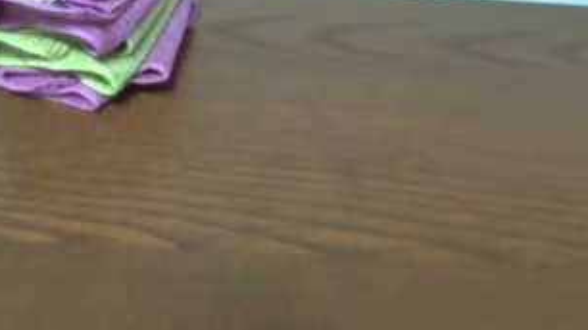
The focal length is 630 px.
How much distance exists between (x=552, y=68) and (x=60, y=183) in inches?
15.46

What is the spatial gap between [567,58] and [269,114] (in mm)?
272

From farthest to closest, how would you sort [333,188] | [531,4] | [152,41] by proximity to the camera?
[531,4] → [152,41] → [333,188]

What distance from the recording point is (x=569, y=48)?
0.546 meters

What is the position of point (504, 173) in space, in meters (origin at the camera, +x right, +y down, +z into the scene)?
(0.133, 0.005, 0.400)

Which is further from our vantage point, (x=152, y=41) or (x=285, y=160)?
(x=152, y=41)

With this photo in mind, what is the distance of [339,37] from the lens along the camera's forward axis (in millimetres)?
530

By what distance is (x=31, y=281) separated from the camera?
0.302m

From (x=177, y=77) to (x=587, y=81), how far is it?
1.058 ft

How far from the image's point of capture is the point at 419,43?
0.535 meters

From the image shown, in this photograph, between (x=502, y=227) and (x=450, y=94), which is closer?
(x=502, y=227)

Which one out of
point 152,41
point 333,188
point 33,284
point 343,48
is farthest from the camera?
point 343,48

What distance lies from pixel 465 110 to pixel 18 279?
31.6cm

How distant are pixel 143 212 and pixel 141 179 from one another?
28 millimetres

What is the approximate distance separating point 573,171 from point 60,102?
343 mm

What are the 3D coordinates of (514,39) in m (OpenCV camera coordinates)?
(0.192, -0.110, 0.555)

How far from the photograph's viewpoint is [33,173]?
36.4 cm

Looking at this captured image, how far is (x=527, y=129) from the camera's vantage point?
44.2cm

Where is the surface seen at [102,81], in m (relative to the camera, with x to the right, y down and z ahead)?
(-0.126, -0.055, 0.408)

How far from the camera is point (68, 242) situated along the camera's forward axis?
32.3cm

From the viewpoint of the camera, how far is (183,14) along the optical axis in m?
0.482

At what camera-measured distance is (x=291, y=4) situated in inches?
22.65

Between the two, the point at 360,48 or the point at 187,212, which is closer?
the point at 187,212
